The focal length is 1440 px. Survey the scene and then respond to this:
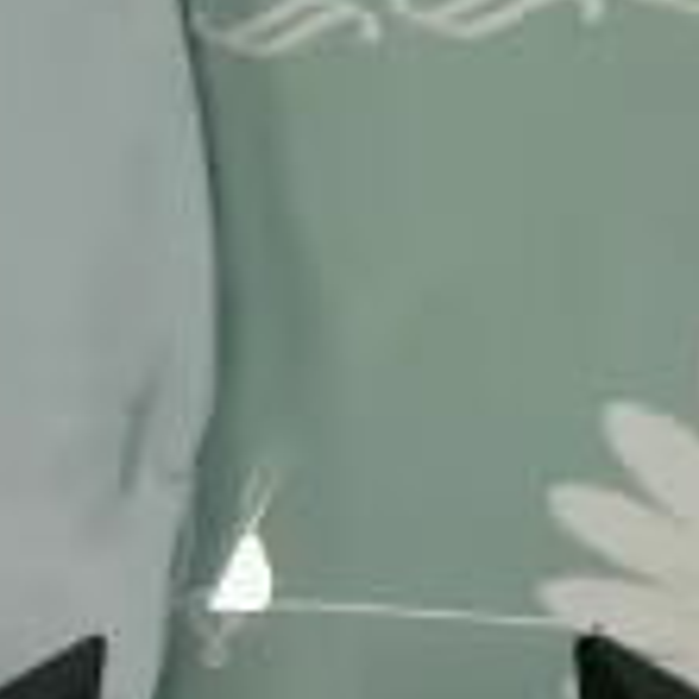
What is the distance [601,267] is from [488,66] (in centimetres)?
3.7

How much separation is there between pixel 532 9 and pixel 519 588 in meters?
0.105

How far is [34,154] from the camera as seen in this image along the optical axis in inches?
10.43

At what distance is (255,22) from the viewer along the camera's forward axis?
9.37 inches

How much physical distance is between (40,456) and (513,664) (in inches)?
4.13

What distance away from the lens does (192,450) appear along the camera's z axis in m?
0.281

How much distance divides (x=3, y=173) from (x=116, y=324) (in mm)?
35

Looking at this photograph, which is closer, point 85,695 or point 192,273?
point 85,695

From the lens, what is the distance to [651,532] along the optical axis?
0.249m

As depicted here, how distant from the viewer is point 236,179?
0.252 meters

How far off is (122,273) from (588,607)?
4.14 inches

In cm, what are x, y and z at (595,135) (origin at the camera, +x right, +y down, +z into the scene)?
(3.8, -3.3, 22.5)

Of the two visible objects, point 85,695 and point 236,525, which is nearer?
point 85,695

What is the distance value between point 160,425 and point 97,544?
0.122 ft

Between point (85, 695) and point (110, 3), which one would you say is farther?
point (110, 3)

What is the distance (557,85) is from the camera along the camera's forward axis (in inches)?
8.83

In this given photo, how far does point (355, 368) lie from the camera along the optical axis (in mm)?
259

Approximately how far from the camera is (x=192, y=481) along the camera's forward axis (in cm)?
28.5

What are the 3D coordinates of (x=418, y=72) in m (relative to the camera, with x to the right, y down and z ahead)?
(0.011, -0.044, 0.231)

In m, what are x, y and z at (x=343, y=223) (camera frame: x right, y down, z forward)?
(-0.001, -0.021, 0.247)

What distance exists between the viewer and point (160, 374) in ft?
0.905
